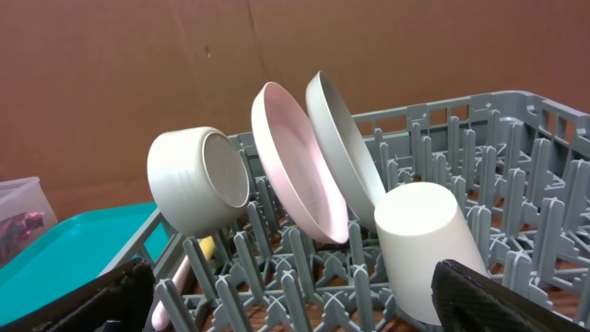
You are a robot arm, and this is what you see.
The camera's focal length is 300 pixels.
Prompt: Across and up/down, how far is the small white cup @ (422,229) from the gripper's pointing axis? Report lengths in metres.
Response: Right by 0.083 m, down by 0.046 m.

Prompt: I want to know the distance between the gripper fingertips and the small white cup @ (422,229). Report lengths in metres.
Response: Around 0.127 m.

